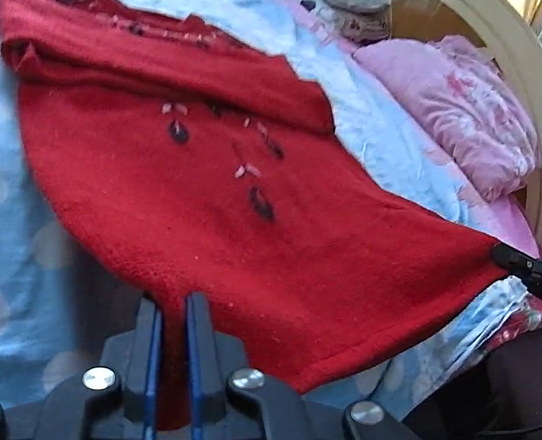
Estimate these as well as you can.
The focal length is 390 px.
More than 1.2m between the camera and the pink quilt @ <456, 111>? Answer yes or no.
No
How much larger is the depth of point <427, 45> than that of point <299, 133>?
0.617m
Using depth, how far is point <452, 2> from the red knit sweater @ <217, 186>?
1.368m
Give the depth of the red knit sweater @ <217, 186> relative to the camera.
0.269m
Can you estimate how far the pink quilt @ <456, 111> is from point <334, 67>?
0.346m
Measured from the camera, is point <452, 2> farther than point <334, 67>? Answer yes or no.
Yes
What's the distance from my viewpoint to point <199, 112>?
0.320m
